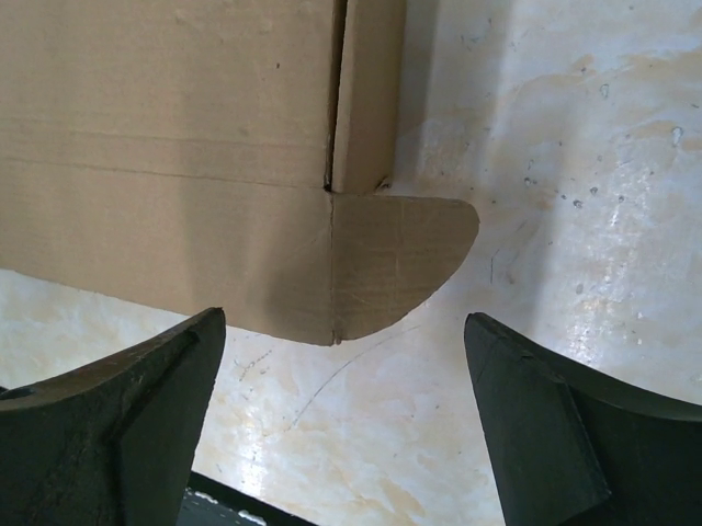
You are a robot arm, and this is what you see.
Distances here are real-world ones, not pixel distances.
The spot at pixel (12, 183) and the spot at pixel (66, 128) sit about 1.7 inches from each other.
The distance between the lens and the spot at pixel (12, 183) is 7.3 inches.
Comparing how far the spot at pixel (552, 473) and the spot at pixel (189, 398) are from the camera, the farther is the spot at pixel (189, 398).
